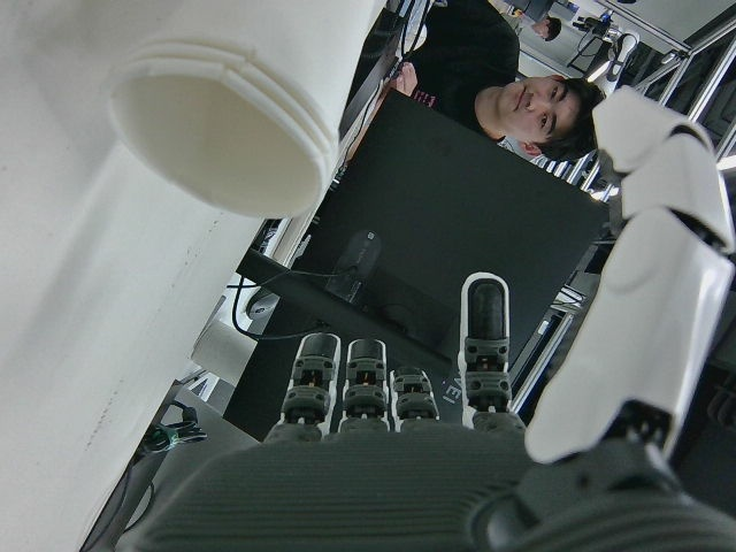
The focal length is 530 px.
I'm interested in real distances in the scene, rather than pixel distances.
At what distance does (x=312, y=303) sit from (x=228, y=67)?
1.550 feet

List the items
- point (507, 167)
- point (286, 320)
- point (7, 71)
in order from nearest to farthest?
point (7, 71)
point (507, 167)
point (286, 320)

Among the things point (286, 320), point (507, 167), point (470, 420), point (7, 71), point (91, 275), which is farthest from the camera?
point (286, 320)

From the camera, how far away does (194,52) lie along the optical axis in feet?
0.566

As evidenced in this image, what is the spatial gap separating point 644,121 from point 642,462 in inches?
3.05

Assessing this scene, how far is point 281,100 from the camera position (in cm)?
17.4

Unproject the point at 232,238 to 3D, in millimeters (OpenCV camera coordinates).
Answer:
(-119, -36, 466)

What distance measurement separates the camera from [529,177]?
654 mm

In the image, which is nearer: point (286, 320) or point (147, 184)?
point (147, 184)

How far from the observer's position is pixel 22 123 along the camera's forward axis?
18.1cm

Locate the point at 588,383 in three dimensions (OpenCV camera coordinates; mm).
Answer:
(38, 18, 93)

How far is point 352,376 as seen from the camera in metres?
0.214

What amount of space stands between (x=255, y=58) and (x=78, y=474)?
392 millimetres

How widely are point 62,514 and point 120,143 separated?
354 millimetres

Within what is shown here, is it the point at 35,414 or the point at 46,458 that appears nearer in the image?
the point at 35,414

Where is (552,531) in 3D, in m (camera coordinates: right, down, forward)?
(0.030, 0.041, 0.086)

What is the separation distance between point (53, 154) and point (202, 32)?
7.9 cm

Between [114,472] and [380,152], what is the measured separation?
47.0 centimetres

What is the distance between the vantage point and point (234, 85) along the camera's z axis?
17.4cm

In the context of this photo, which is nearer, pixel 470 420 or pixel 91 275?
pixel 470 420

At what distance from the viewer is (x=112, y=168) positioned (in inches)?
9.57

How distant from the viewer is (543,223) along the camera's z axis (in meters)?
0.658

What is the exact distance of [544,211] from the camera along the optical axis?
65.5 centimetres
